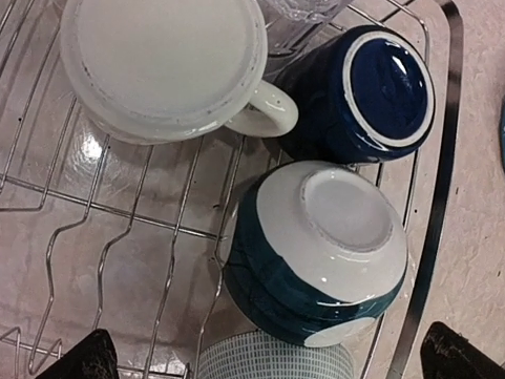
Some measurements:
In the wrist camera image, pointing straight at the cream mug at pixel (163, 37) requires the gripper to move up.
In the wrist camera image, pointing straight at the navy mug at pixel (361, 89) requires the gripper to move up.
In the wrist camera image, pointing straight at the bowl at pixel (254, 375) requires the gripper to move down.
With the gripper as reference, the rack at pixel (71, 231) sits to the left.
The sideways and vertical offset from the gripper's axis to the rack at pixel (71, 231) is 136 millimetres left and 57 millimetres down.
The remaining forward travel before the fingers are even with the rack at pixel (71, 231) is 130 millimetres.
